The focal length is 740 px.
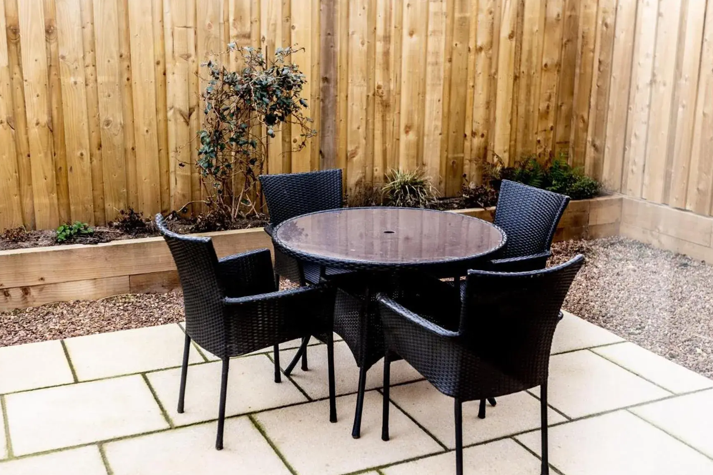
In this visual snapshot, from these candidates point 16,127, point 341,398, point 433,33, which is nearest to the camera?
point 341,398

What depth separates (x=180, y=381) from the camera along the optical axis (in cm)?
340

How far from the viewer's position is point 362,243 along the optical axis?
3184 mm

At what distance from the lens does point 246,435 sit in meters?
2.94

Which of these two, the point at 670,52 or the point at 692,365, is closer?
the point at 692,365

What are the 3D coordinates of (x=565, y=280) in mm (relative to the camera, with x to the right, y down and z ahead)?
(698, 145, 2453)

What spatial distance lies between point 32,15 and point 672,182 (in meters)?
4.44

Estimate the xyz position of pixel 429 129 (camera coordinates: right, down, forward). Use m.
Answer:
(0.56, -0.83, 5.65)

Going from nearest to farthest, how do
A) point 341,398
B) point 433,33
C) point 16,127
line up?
point 341,398 → point 16,127 → point 433,33

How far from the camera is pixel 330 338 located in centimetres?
309

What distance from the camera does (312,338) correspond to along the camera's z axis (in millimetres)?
3951

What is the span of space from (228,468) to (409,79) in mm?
3546

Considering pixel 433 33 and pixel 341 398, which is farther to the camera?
pixel 433 33

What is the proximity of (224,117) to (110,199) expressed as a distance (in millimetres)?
916

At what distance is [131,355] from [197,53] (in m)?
2.14

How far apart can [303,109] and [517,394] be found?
107 inches

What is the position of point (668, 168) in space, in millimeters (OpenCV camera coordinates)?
(2293, -505, 5386)

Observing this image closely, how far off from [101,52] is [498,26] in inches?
115

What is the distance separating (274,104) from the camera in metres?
4.72

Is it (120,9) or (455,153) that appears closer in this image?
(120,9)

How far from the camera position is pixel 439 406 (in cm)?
320

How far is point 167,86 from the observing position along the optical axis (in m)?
4.84

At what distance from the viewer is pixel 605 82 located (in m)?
5.89
